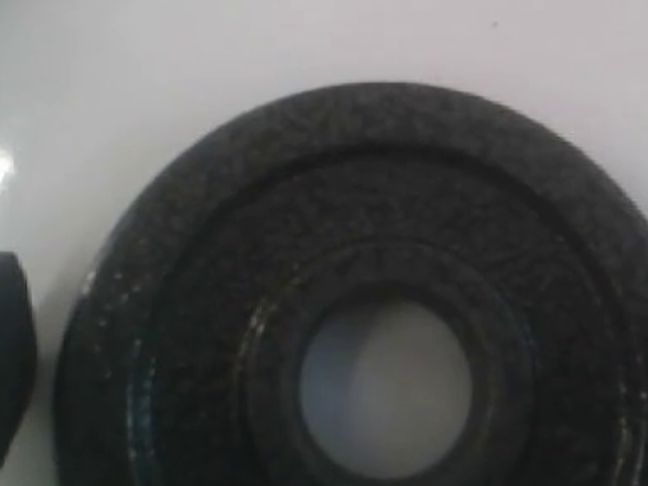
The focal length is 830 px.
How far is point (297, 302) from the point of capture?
11.1 cm

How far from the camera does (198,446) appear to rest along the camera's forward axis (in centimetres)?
10.8

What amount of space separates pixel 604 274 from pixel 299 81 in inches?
2.18

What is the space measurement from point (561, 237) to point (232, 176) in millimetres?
45

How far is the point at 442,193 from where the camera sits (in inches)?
4.45

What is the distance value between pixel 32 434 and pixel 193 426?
0.029 m

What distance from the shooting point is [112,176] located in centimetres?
13.0

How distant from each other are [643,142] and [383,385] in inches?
2.30

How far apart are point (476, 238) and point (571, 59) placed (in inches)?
1.64

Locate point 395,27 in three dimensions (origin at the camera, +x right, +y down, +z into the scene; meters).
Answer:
(0.012, -0.035, 0.134)

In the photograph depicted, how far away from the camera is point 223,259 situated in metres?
0.112

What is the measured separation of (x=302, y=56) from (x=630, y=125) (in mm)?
55

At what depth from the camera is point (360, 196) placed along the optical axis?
0.372 feet

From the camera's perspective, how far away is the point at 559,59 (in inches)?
5.24

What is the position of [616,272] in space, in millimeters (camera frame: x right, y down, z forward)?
(39, 4, 109)

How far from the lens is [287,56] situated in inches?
5.23

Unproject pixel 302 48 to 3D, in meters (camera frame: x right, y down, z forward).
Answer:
(-0.004, -0.032, 0.133)

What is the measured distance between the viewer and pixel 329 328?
0.403 ft
